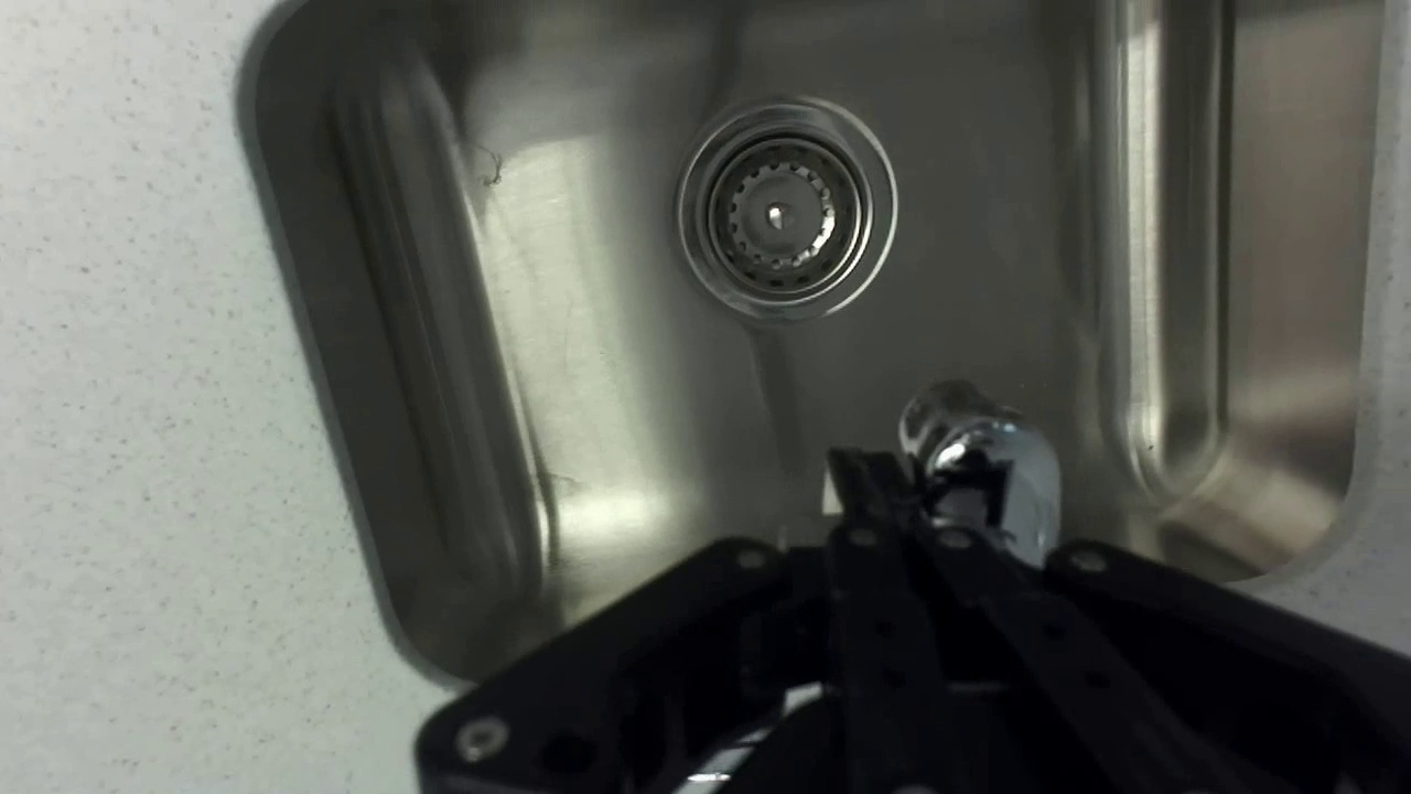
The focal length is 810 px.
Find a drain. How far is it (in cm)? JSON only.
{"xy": [786, 202], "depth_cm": 44.1}
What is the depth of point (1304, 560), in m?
0.324
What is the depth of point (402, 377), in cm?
40.2
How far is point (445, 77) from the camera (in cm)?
39.4
